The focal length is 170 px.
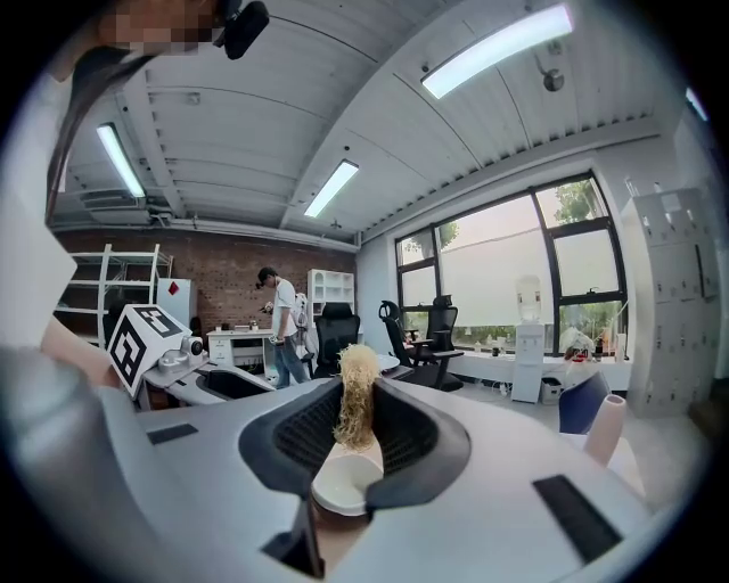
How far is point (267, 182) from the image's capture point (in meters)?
1.957

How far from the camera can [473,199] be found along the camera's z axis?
1.993m

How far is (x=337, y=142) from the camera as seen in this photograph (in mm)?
1482

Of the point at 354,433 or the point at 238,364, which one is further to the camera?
the point at 238,364

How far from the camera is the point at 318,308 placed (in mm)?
3297

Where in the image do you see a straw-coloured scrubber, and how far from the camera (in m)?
(357, 370), 0.098 m

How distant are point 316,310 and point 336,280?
760 mm

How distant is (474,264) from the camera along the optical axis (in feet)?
7.511

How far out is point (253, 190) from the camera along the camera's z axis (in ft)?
6.720

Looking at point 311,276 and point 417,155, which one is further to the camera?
point 311,276

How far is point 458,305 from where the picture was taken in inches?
99.23

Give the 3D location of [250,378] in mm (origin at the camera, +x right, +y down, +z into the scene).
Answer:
(-138, 105, 182)

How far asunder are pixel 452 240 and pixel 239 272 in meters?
3.693

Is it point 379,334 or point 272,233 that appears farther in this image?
point 379,334

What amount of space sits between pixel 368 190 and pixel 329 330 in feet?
6.871

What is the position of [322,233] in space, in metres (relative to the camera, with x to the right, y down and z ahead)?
(-0.806, -1.338, 3.595)

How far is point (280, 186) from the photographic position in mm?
2073

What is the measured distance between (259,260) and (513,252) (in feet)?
13.287
